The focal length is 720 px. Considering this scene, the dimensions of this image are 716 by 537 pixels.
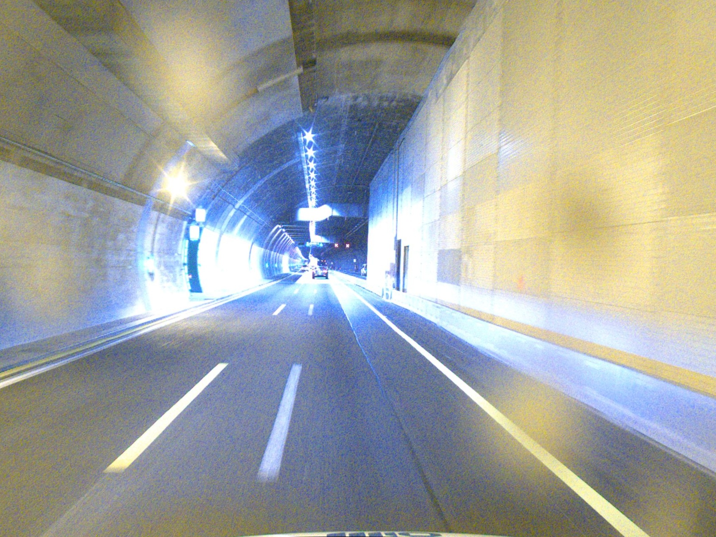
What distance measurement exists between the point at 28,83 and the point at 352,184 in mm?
48953

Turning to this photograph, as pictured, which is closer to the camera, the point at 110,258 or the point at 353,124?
the point at 110,258

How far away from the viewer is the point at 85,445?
241 inches

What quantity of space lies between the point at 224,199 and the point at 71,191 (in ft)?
67.4

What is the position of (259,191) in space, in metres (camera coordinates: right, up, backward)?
(-5.99, 4.43, -43.68)

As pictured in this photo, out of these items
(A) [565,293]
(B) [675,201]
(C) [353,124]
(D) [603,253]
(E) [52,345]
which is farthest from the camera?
(C) [353,124]

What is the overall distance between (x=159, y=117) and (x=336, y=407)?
1190cm

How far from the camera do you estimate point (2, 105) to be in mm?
11019

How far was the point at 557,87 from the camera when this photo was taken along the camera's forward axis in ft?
40.9

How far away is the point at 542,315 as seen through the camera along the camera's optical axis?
42.2 ft

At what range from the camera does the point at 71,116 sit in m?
13.4

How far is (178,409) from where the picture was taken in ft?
25.4

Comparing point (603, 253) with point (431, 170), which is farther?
point (431, 170)

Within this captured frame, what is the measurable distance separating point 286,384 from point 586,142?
5.67 m

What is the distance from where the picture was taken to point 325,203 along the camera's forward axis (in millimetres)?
77845

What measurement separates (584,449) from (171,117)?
14365 millimetres

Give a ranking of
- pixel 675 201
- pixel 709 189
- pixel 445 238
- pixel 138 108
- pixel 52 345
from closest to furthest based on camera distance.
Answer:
pixel 709 189, pixel 675 201, pixel 52 345, pixel 138 108, pixel 445 238

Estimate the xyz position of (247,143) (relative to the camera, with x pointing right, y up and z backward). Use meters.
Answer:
(-4.23, 4.56, -27.52)

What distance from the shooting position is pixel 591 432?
22.6ft

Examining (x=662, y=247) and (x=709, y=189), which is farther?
(x=662, y=247)

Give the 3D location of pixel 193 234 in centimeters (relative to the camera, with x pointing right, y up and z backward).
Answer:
(-712, 140, -3112)

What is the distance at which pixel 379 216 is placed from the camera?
50.4 metres

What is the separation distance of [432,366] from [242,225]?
38.0m
